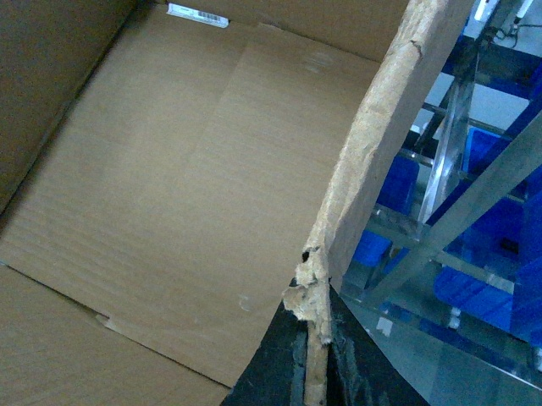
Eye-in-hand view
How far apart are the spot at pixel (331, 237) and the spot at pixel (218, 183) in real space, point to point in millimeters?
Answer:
Around 213 mm, point to point.
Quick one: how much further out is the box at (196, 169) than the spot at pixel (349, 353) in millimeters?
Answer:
Roughly 223 mm.
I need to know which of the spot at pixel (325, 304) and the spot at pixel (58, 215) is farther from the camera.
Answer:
The spot at pixel (58, 215), I'd say.
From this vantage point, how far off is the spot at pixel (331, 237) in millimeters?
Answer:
Roughly 85 mm.
